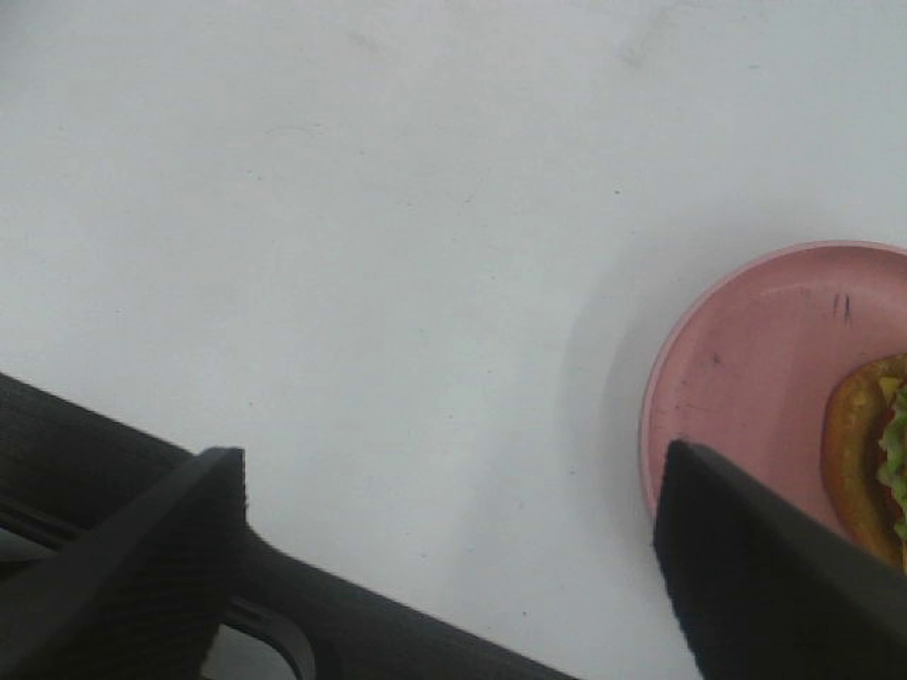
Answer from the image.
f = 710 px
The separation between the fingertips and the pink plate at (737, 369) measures 0.267 m.
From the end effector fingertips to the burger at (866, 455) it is 0.269 m.
